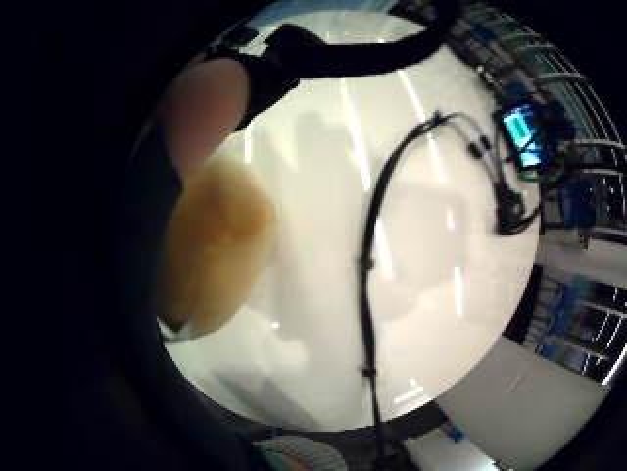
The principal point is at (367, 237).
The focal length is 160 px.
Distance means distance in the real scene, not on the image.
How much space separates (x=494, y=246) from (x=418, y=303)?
0.136 metres

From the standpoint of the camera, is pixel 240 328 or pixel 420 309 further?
pixel 420 309

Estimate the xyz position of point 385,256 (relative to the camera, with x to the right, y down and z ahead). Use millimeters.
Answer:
(14, 14, 124)

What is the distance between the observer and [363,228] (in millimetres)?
117

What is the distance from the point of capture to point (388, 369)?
133 millimetres

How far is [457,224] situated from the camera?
0.145 metres

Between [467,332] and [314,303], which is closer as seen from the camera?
[314,303]

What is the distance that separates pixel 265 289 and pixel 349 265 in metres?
0.066

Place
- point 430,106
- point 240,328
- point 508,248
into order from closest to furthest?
1. point 240,328
2. point 430,106
3. point 508,248

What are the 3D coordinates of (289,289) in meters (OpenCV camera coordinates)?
(-0.057, 0.038, 0.104)

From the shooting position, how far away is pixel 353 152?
0.111 metres

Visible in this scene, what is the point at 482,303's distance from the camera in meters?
0.171

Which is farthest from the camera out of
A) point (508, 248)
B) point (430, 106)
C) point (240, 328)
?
point (508, 248)

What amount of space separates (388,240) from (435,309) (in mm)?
91

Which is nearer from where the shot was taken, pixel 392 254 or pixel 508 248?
pixel 392 254

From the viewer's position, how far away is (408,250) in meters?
0.130

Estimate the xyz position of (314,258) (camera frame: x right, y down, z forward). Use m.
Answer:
(-0.037, 0.014, 0.108)

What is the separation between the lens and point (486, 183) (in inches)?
6.26

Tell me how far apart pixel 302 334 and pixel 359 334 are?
0.048 metres

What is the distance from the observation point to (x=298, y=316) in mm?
106

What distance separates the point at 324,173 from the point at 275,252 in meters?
0.065

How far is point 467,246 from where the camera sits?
151mm

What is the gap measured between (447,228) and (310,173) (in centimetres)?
12.8
